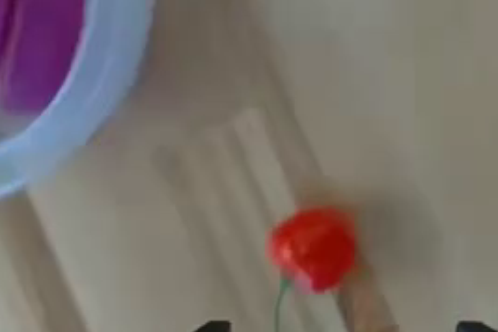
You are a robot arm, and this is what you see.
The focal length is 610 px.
The scene depth at the small red cherry tomato seen at <314, 239> is 17.4 centimetres.
Edge to edge, the small red cherry tomato seen at <314, 239> spans 2.5 centimetres.
